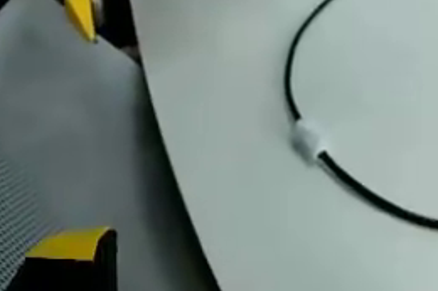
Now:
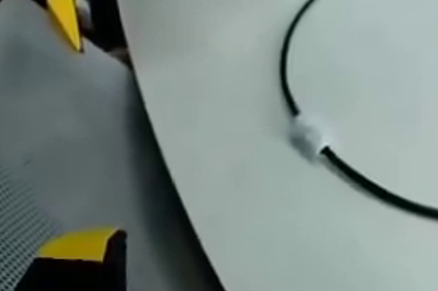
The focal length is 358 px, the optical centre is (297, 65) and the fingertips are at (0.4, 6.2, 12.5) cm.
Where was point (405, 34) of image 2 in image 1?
[409, 45]
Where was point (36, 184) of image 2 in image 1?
[41, 177]
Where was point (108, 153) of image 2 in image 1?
[114, 147]
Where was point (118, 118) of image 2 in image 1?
[126, 112]
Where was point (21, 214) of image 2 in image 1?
[24, 207]
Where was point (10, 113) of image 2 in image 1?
[19, 106]
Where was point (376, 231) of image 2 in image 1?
[371, 238]
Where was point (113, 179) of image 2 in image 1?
[117, 172]
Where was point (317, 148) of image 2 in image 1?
[315, 152]
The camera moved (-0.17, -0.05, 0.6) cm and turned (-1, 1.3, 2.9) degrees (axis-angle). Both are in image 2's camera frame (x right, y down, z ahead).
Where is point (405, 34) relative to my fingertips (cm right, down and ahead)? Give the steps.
Match in image 1: (409, 45)
Lens distortion: small
Corrected for the turn = (409, 45) rotated by (1, -1.3, -2.9) degrees = (399, 33)
Shift in x = 399 − 405 = -6 px, too small to triangulate
Depth by eye ≈ 32.9 cm
Right of the camera ≈ 10.3 cm
Down from the camera ≈ -2.9 cm
From the fingertips = (right, down, depth) − fingertips = (10.3, -2.9, 32.9) − (0.4, 6.2, 12.5) = (9.9, -9.1, 20.4) cm
Would the fingertips close on that exact spot? no
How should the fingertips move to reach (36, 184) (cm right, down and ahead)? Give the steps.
Match in image 1: (41, 177)
Lens distortion: too large to triangulate
Depth by eye ≈ 19.1 cm
Right of the camera ≈ -18.4 cm
Down from the camera ≈ 8.4 cm
From the fingertips = (right, down, depth) − fingertips = (-18.4, 8.4, 19.1) − (0.4, 6.2, 12.5) = (-18.8, 2.2, 6.6) cm
Would the fingertips close on that exact spot? no
